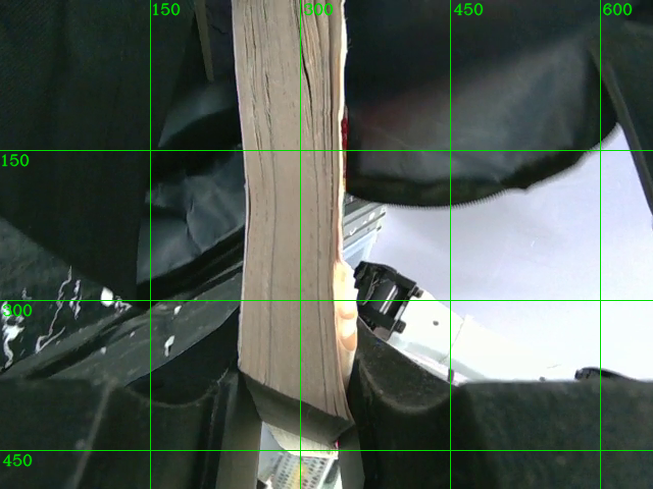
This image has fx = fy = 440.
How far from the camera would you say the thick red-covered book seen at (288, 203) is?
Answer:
9.2 centimetres
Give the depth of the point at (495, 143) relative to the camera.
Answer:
22.4 centimetres
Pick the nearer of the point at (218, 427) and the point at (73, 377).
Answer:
The point at (218, 427)
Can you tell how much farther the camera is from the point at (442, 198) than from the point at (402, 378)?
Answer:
17.3 centimetres
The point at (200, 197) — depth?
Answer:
27.1 centimetres
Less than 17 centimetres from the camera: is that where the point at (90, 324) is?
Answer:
No
